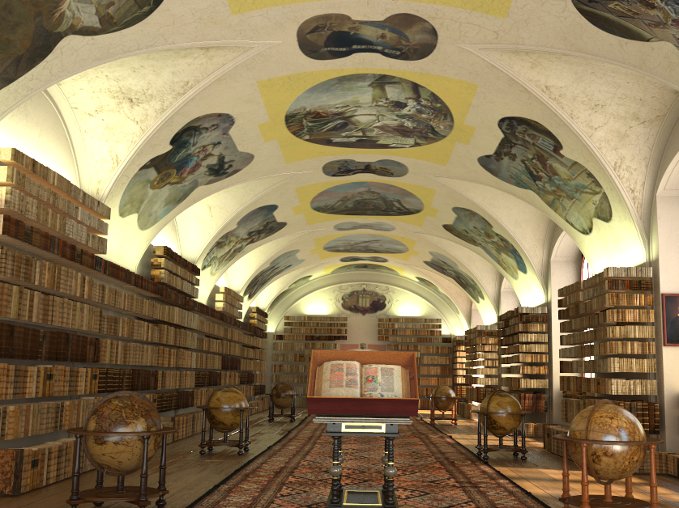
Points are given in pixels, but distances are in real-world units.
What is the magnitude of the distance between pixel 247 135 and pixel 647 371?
9.71 meters

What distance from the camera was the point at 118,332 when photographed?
48.0 ft

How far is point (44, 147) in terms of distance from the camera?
12.7 meters

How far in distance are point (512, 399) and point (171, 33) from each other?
9.68 m

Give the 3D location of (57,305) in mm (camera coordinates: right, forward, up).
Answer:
(-4560, 11743, -837)

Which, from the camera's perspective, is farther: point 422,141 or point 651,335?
point 422,141

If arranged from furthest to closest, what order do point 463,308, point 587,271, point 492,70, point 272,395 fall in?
1. point 463,308
2. point 272,395
3. point 587,271
4. point 492,70

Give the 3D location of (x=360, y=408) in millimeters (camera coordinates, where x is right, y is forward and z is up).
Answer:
(233, 8028, -1746)

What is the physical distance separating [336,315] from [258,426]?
1655 cm

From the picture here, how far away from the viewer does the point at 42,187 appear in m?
11.2

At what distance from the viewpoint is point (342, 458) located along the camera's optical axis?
9251 mm

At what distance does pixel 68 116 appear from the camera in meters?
13.5

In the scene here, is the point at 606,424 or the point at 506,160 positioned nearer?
the point at 606,424

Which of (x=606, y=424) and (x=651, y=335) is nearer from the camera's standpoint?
(x=606, y=424)

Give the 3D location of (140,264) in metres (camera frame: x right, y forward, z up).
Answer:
(-4.98, 18.14, -0.26)

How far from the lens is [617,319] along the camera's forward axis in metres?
13.4

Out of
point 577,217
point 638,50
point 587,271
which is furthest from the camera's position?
point 587,271

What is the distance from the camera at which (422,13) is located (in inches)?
456

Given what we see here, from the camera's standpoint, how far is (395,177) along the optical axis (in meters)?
21.0

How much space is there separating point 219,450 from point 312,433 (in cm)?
511

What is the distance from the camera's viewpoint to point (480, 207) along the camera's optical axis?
69.3ft

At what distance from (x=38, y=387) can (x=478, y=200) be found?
13.5 m

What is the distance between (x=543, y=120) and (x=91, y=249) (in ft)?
29.2
